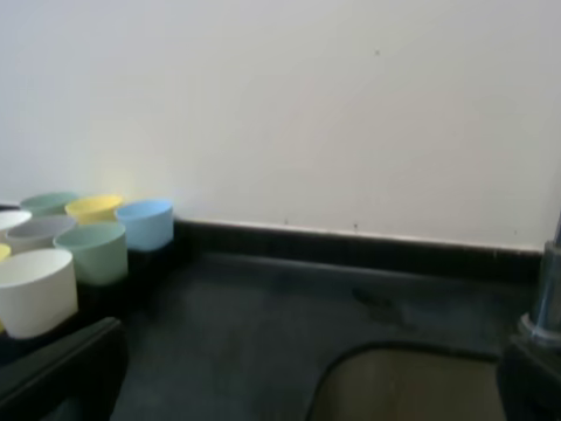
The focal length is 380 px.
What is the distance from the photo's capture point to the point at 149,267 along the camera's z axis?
510 mm

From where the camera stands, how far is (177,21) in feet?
1.676

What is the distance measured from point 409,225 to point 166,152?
0.367 m

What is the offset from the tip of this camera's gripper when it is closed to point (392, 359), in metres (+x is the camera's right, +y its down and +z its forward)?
(0.103, 0.113, 0.274)

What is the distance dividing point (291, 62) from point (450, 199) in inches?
10.46

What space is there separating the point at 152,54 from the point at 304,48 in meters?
0.215

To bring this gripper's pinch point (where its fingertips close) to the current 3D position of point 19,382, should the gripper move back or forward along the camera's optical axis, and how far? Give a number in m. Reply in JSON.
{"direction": "back", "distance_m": 0.026}

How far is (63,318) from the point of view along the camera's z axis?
0.406m

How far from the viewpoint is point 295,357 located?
0.377 m

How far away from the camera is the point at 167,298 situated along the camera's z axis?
0.496 m

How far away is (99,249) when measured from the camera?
452 mm

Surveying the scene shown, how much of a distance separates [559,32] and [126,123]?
565 millimetres

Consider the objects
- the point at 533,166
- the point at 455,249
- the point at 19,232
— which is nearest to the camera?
the point at 533,166

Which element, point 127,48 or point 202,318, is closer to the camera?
point 202,318

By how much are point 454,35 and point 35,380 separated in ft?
1.556

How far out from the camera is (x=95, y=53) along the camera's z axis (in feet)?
1.858

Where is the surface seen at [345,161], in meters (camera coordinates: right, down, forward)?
(0.087, -0.064, 0.502)

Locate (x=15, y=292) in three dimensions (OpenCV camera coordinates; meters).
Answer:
(-0.244, 0.077, 0.373)

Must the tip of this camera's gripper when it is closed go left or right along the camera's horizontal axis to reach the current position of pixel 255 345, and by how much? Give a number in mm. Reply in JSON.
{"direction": "left", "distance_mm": 34}

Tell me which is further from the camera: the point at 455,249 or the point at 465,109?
the point at 455,249

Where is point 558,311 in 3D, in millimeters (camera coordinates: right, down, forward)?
(281, 103, 362)

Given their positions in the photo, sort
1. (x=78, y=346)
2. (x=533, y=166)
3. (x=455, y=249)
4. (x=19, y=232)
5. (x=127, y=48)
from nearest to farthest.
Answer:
(x=78, y=346) < (x=533, y=166) < (x=455, y=249) < (x=19, y=232) < (x=127, y=48)

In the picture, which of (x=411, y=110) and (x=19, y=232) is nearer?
(x=411, y=110)

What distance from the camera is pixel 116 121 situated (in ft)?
1.950

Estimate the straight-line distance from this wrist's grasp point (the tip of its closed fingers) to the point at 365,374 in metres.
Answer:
0.295

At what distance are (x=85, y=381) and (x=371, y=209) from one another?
0.461 m

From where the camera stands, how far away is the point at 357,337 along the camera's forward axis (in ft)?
1.303
